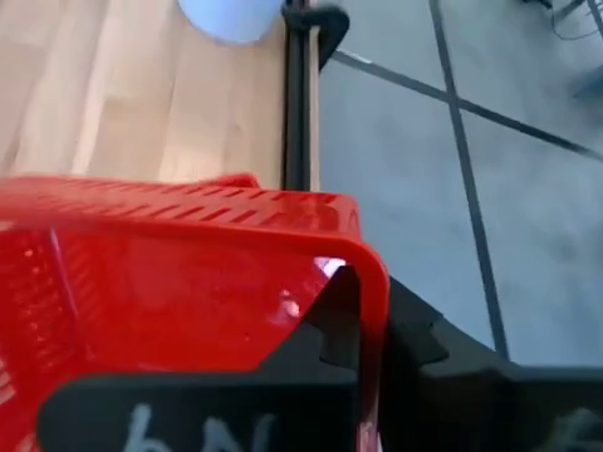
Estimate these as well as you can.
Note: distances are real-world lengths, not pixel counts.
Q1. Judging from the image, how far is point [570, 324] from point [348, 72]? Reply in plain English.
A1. Looks like 144cm.

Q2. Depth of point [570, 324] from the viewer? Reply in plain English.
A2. The camera is 169cm from point [570, 324].

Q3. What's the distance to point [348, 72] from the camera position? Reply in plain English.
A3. 170cm.

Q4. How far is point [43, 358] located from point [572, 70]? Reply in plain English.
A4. The distance is about 335cm.

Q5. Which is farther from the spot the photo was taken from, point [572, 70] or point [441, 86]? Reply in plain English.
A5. It would be point [572, 70].

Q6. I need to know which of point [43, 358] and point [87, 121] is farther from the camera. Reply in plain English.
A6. Point [87, 121], I'd say.

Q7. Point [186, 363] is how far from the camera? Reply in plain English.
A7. 17cm.

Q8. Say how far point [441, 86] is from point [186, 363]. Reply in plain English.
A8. About 205cm.

